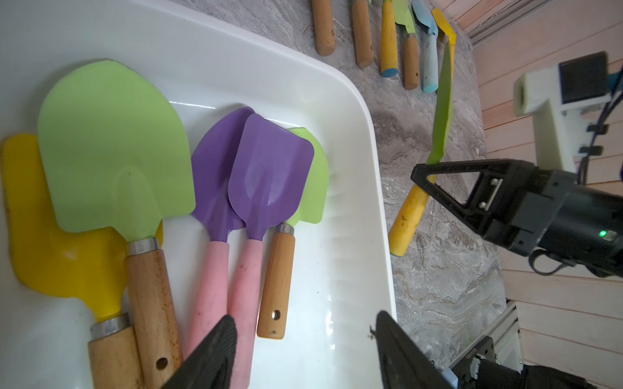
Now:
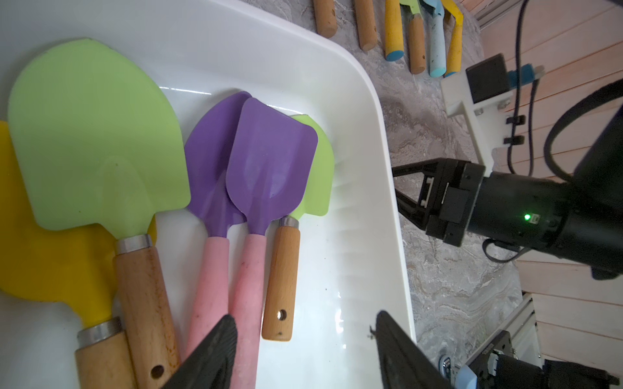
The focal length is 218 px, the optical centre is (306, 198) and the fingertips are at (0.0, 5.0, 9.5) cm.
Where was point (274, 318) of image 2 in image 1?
[268, 317]
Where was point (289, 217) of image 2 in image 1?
[285, 223]
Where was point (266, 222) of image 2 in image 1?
[264, 228]
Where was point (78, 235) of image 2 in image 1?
[94, 237]
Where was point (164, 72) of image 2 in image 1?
[172, 88]
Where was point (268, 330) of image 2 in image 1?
[263, 328]
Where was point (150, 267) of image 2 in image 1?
[157, 268]
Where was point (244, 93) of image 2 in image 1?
[248, 108]
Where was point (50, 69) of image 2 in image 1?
[76, 88]
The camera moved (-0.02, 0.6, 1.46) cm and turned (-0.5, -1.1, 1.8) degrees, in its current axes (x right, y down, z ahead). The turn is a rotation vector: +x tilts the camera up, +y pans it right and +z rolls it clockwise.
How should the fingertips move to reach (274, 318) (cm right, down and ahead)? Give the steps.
Same point in image 1: (268, 317)
Lens distortion: small
Corrected for the turn = (268, 317) rotated by (0.5, 1.1, -1.8) degrees = (276, 315)
Shift in y = 315 - 318 = -3 px, too small to triangulate
Depth by eye ≈ 15.7 cm
Right of the camera ≈ -2.3 cm
Down from the camera ≈ 8.1 cm
Offset = (right, down, depth) - fingertips = (-2.3, 8.1, 15.7) - (0.0, 5.0, 9.5) = (-2.3, 3.1, 6.2) cm
If I closed now, would that point be between the fingertips? no
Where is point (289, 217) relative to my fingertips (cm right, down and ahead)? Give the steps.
Same point in image 1: (285, 223)
Lens distortion: small
Corrected for the turn = (285, 223) rotated by (0.5, 1.1, -1.8) degrees = (290, 222)
Shift in y = 222 - 217 = 5 px, too small to triangulate
Depth by eye ≈ 19.0 cm
Right of the camera ≈ -1.4 cm
Down from the camera ≈ 1.5 cm
Offset = (right, down, depth) - fingertips = (-1.4, 1.5, 19.0) - (0.0, 5.0, 9.5) = (-1.4, -3.5, 9.5) cm
If I closed now, would that point be between the fingertips? no
